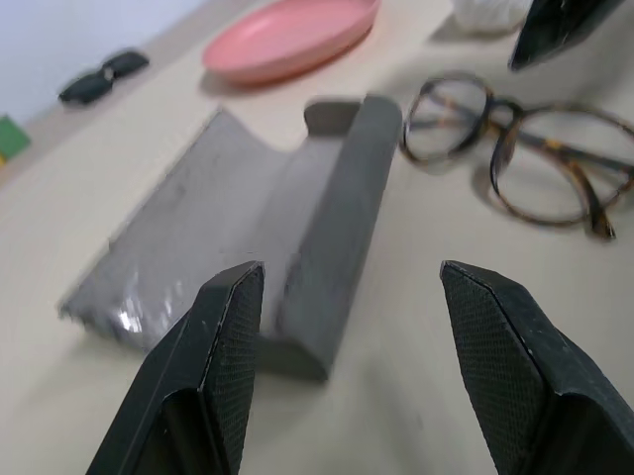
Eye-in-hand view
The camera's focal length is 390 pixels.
depth reading for pixel <69, 361>: 7.1 inches
more distant: pixel <358, 46> or pixel <530, 32>: pixel <358, 46>
range to pixel <484, 366>: 3.1 inches
